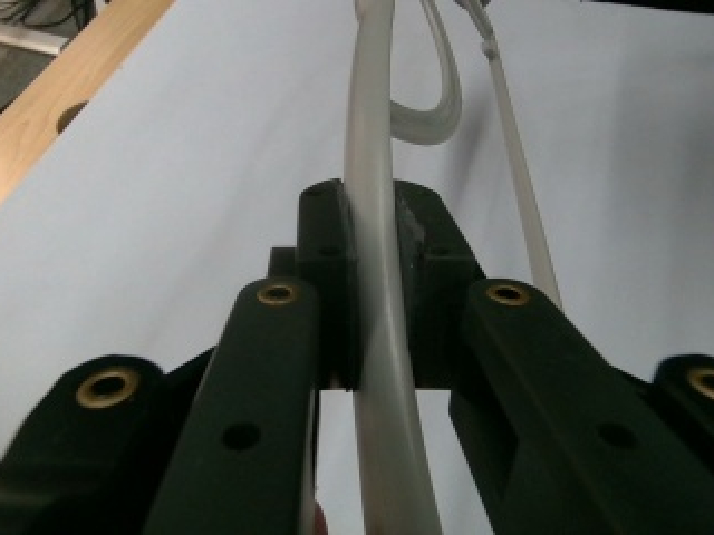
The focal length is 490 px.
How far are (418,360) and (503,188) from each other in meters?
0.28

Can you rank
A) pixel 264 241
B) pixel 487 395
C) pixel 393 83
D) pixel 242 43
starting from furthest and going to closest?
pixel 242 43 > pixel 393 83 > pixel 264 241 > pixel 487 395

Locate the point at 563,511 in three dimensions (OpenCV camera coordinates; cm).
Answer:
(2.2, 2.6, 5.3)

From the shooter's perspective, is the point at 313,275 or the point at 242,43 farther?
the point at 242,43

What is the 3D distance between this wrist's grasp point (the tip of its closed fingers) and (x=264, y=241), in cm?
23.4

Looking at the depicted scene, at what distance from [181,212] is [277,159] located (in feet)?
0.27

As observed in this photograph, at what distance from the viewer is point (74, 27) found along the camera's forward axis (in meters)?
1.54

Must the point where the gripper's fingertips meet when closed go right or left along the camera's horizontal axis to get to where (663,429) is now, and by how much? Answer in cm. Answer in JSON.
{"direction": "right", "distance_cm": 3.4}

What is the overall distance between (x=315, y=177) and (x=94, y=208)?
0.548 feet

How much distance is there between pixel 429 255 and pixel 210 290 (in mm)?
252

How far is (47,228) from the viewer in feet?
1.14

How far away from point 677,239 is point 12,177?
507mm

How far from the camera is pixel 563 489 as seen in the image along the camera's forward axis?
0.05 metres

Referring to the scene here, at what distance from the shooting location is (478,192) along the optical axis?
346 millimetres

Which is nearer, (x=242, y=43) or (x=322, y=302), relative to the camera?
(x=322, y=302)

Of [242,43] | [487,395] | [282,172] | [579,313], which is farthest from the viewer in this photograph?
[242,43]

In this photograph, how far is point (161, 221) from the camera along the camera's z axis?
1.130 feet

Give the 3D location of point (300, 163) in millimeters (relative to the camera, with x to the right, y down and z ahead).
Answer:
(-44, -79, 367)

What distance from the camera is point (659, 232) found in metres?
0.32

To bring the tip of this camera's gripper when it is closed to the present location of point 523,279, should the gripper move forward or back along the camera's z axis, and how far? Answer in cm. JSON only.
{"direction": "forward", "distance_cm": 20.2}

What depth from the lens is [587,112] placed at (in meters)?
0.38

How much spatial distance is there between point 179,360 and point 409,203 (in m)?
0.23

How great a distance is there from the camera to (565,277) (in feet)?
1.01

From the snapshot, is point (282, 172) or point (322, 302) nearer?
point (322, 302)

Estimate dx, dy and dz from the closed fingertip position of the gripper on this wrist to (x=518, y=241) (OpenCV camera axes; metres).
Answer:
(0.106, -0.012, 0.215)

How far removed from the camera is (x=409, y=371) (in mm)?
84

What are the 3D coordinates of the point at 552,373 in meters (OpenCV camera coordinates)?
(0.025, 0.014, 0.064)
